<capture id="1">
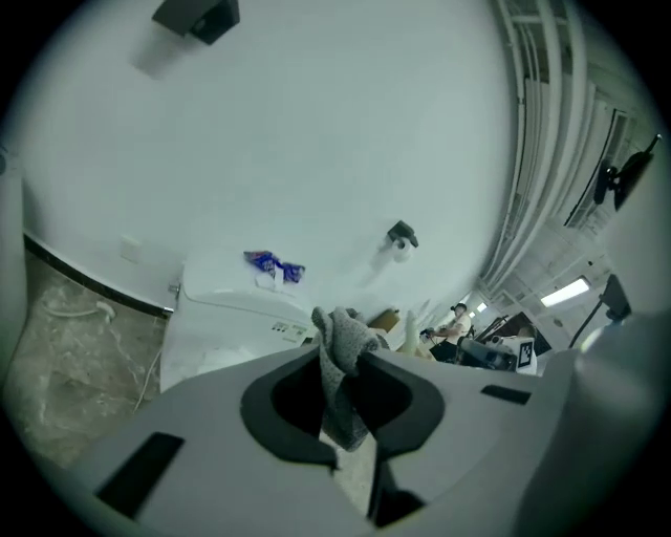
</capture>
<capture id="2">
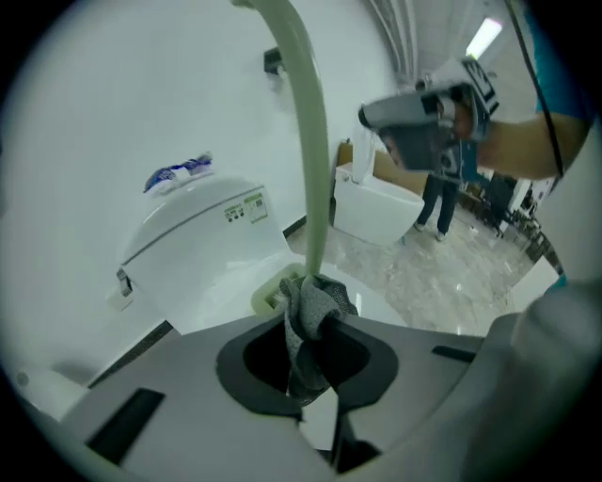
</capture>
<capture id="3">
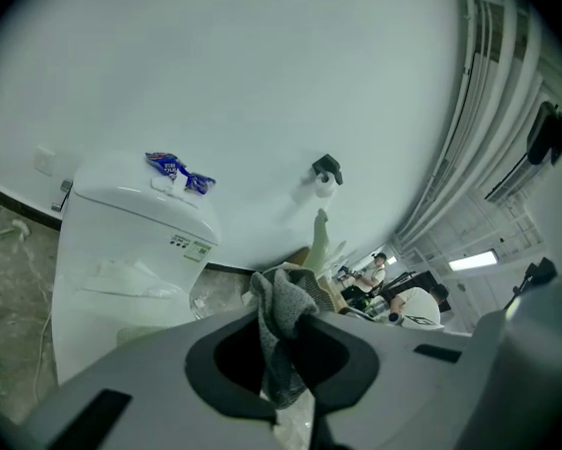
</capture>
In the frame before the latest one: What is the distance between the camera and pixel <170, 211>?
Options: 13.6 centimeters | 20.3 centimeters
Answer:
20.3 centimeters
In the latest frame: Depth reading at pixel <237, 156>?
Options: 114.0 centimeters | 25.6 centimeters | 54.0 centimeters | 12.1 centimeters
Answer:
54.0 centimeters
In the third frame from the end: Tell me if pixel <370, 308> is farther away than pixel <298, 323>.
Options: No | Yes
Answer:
Yes
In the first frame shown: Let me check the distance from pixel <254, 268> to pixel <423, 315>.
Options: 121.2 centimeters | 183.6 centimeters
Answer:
121.2 centimeters
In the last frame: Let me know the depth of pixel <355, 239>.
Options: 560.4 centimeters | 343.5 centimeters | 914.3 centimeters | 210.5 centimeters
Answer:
210.5 centimeters
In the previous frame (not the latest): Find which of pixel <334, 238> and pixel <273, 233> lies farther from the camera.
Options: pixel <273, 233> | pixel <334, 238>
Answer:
pixel <334, 238>
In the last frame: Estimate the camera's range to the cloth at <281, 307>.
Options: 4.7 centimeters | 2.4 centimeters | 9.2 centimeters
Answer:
9.2 centimeters
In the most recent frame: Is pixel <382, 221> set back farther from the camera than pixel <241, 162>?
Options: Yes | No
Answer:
Yes
